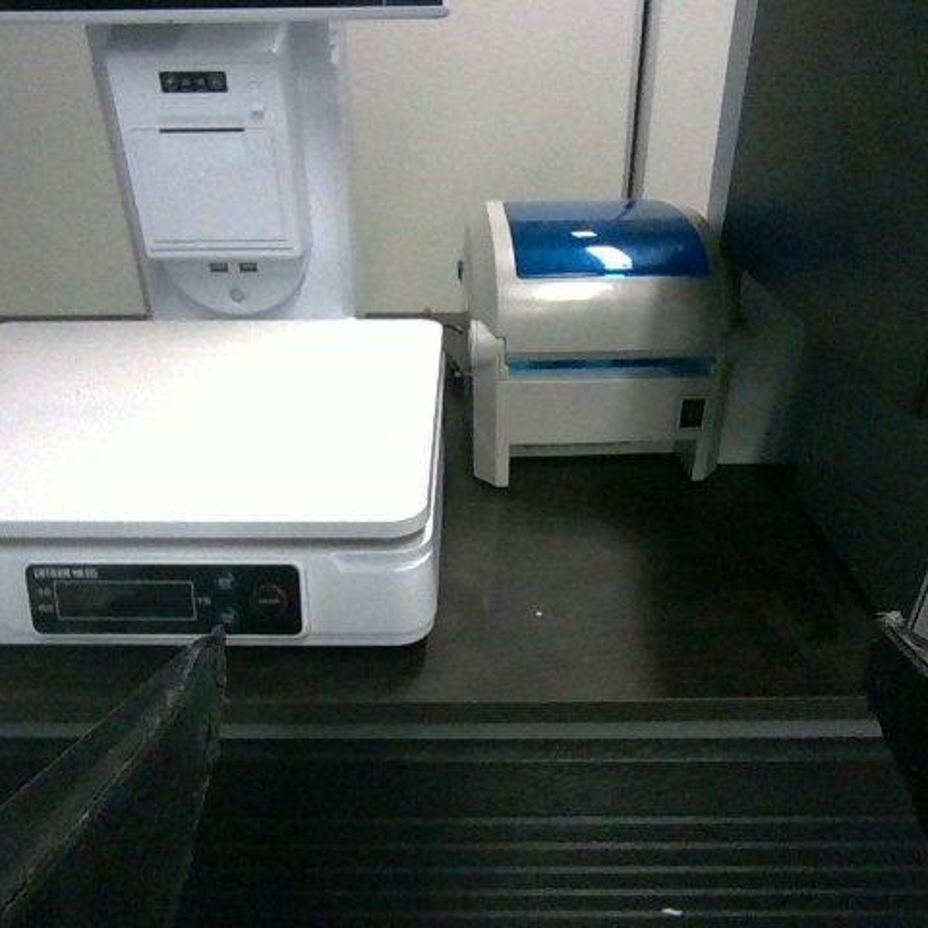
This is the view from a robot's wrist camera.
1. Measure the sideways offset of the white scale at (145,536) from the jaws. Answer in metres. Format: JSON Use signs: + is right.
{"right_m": -0.160}
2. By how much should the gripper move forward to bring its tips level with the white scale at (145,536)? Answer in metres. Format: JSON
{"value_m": 0.218}
